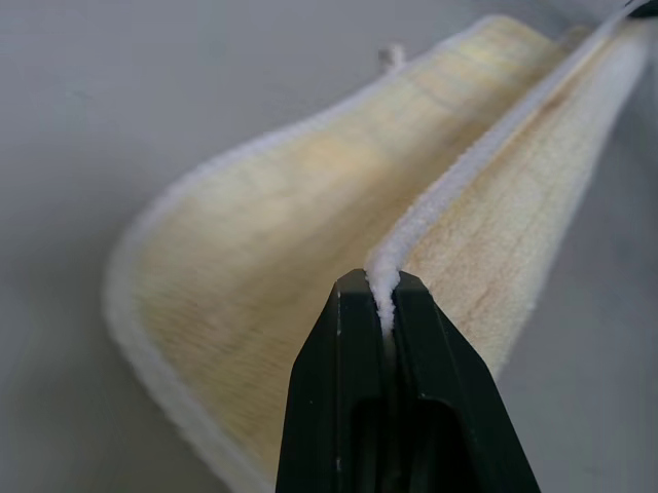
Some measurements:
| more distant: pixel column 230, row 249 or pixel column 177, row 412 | Pixel column 230, row 249 |
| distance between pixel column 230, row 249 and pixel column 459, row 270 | 79 millimeters |
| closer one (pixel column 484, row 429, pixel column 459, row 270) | Pixel column 484, row 429 |
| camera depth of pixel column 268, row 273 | 147 millimeters |
